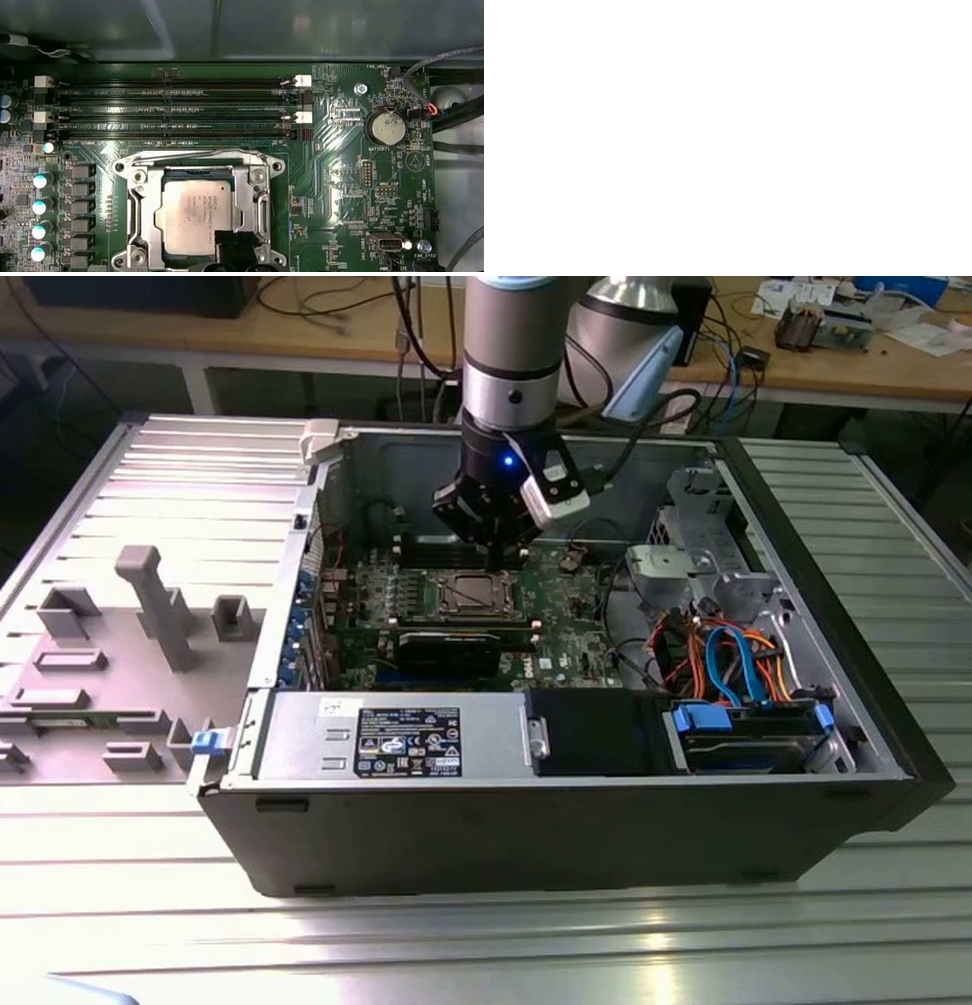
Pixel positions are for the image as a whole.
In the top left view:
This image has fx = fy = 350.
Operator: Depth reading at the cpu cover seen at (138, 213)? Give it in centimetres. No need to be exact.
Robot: roughly 20 centimetres
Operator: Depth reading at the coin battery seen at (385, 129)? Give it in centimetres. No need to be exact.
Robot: roughly 20 centimetres
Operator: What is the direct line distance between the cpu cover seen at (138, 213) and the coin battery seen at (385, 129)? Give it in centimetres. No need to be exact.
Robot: roughly 15 centimetres
